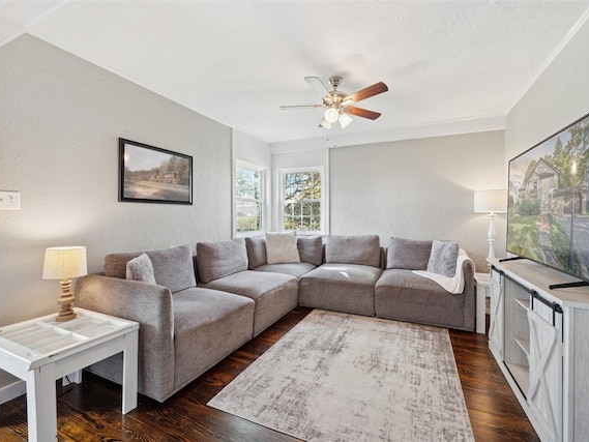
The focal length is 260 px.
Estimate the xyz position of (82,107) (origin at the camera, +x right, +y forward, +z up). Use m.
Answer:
(-1.73, 2.21, 0.93)

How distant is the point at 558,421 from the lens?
119cm

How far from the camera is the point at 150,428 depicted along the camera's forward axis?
1.53 metres

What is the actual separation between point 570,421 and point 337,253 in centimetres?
293

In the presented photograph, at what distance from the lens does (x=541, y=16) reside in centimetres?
166

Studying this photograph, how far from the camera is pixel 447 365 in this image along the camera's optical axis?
6.71ft

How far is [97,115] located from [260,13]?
1645 mm

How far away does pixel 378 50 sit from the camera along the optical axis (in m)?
2.05

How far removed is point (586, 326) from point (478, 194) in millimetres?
2448

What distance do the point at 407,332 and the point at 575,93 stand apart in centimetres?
239

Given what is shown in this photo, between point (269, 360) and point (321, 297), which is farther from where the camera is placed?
point (321, 297)

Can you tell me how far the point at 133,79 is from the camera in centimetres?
256

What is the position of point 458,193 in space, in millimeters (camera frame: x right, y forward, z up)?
(2359, 3654, 403)

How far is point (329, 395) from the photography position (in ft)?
5.70

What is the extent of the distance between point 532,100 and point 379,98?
148 cm

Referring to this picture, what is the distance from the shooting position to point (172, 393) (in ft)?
5.82

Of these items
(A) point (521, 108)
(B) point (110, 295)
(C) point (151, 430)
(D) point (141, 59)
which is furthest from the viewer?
(A) point (521, 108)

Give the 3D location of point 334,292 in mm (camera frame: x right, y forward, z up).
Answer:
(509, 3213, -884)

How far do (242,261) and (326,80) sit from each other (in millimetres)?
2361

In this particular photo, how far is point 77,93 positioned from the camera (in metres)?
2.18

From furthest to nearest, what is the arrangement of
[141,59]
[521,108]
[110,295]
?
[521,108]
[141,59]
[110,295]

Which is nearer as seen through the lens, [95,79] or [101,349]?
[101,349]

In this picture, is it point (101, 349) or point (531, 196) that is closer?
point (101, 349)
